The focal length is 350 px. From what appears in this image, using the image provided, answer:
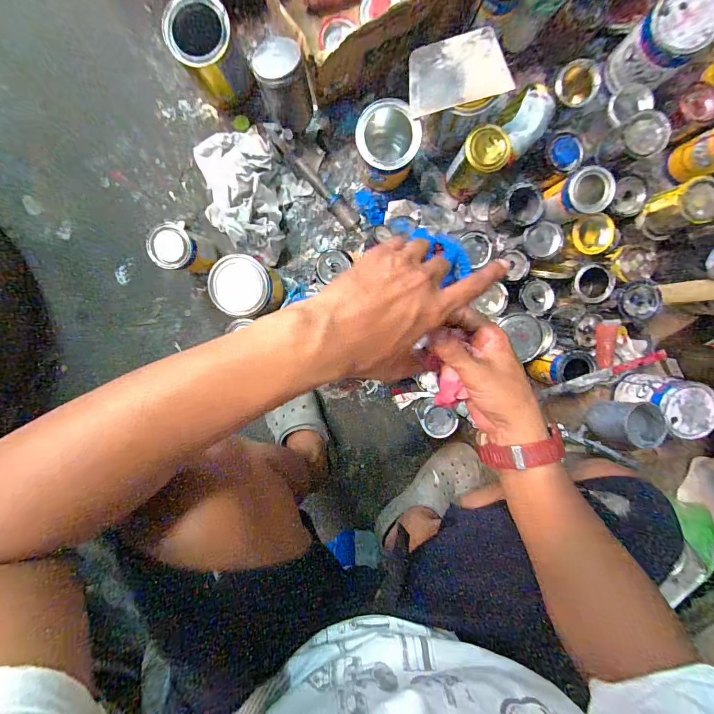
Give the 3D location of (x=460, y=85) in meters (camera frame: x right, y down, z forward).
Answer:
(0.162, -0.425, 0.549)

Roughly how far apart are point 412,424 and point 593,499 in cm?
42.6

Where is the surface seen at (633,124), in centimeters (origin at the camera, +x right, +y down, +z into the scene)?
(44.1, -37.0, 56.0)

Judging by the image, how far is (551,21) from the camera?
0.62 m

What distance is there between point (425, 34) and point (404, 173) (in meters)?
0.21

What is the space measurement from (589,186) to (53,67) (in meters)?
1.09

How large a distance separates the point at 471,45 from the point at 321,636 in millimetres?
823

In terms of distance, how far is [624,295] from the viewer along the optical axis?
2.088ft

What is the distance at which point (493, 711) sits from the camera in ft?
0.86

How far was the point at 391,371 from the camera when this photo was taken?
0.29m

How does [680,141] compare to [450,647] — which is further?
[680,141]

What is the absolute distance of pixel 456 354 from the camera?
0.32 m

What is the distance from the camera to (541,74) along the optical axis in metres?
0.67

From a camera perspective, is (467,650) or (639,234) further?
(639,234)

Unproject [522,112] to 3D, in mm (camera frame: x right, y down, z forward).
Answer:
(291, -429, 616)

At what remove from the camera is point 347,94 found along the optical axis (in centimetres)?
65.1

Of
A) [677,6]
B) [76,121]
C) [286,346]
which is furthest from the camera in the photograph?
[76,121]

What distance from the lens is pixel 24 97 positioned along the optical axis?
729 mm

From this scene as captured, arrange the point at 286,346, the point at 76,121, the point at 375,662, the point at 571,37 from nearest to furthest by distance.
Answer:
the point at 286,346 → the point at 375,662 → the point at 571,37 → the point at 76,121

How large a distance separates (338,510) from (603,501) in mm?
517

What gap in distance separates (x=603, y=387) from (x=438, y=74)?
0.68 metres

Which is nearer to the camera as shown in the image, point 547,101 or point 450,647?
point 450,647

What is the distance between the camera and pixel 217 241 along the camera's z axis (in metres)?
0.71
